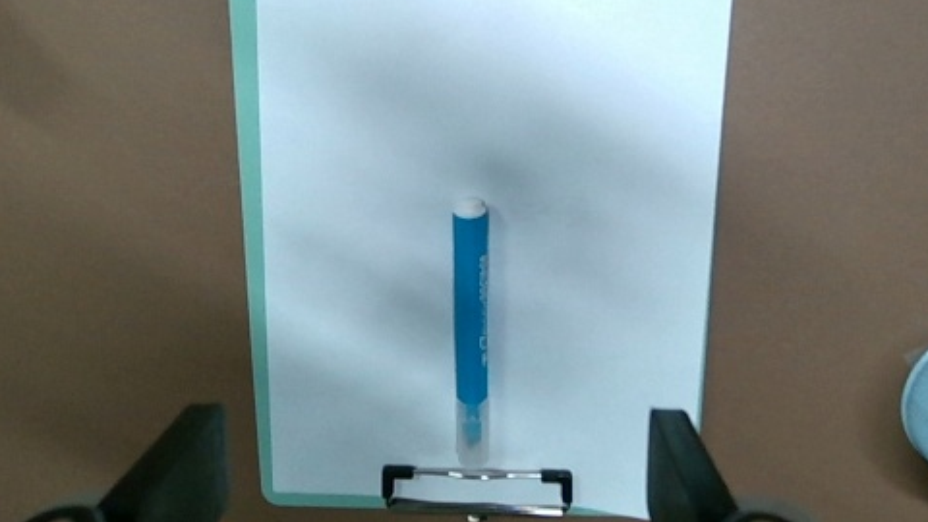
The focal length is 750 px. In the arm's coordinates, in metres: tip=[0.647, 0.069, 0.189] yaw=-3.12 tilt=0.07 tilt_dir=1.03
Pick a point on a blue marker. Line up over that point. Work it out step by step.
Blue marker: at (470, 221)
Going straight down, the gripper lands at: (481, 221)
Error right in the picture ≈ -0.005 m
Error up in the picture ≈ 0.001 m
Picture right, in the arm's axes = (cos(yaw), sin(yaw)) = (cos(-3.12), sin(-3.12)) = (-1.000, -0.022)
Picture up, in the arm's axes = (-sin(yaw), cos(yaw)) = (0.022, -1.000)
Move = error right × picture right + error up × picture up = -0.005 × (-1.000, -0.022) + 0.001 × (0.022, -1.000) = (0.005, -0.001) m
Target = tip + move = (0.647, 0.069) + (0.005, -0.001) = (0.652, 0.068) m
Length of the move = √(0.005² + (-0.001)²) = 0.005 m
Lined up already (within 0.02 m)? 0.005 < 0.02, so yes
